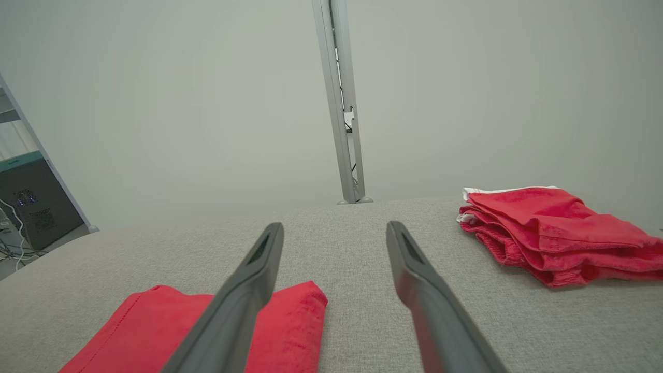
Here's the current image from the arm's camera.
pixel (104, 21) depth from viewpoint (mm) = 636
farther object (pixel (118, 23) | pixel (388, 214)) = pixel (118, 23)
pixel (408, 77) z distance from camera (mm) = 620
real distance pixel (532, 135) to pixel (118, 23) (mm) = 1102
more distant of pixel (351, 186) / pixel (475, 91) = pixel (351, 186)
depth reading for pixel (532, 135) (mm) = 636
